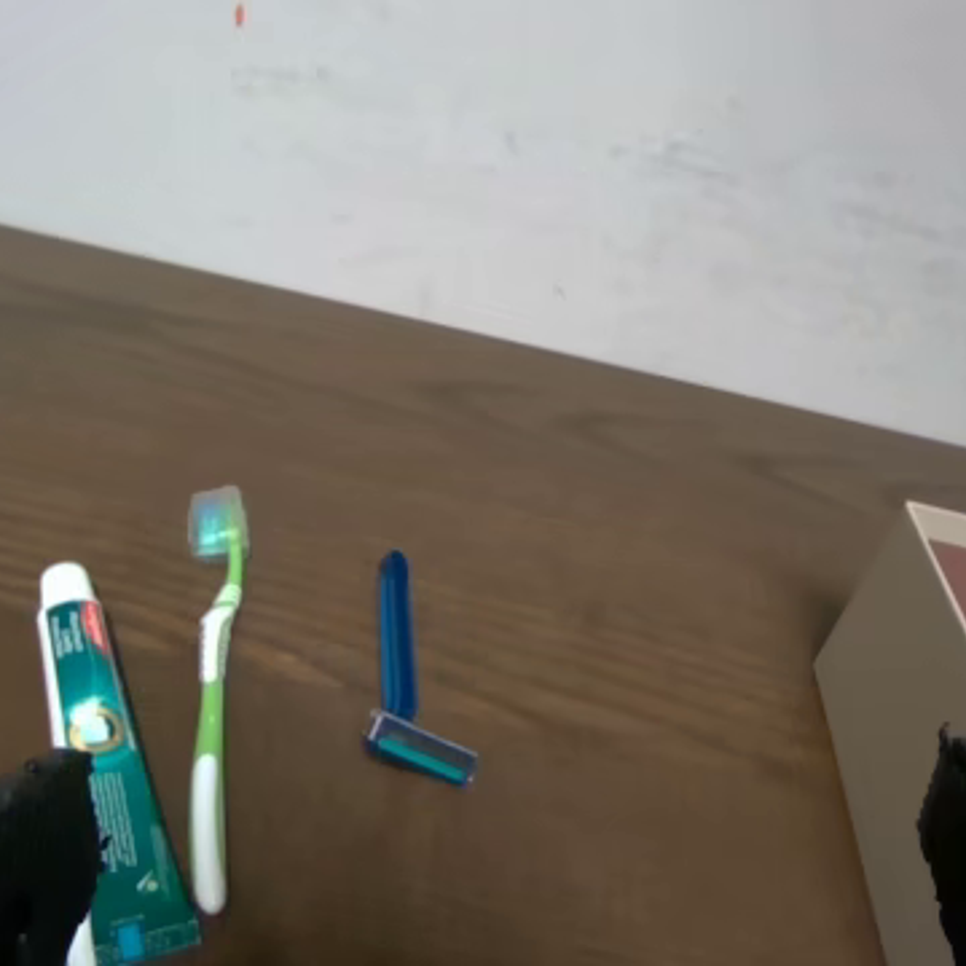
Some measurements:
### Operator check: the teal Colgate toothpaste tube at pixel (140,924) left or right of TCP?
Left, as far as I can tell.

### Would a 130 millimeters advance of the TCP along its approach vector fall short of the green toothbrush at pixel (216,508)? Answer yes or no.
Yes

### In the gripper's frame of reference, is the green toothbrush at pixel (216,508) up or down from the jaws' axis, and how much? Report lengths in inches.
The gripper should go 4.0 inches down.

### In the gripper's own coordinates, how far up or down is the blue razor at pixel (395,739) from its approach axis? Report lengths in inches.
Move the gripper 5.5 inches down.

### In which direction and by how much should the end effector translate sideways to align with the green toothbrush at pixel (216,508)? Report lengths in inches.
Maybe 4.7 inches left.

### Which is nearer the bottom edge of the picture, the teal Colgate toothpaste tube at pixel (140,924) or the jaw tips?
The teal Colgate toothpaste tube at pixel (140,924) is nearer the bottom of the picture than the jaw tips.

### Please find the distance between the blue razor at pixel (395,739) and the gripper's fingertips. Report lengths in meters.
0.215 meters in a straight line.

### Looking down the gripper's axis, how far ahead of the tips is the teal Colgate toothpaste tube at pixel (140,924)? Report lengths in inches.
About 3.3 inches along the axis.

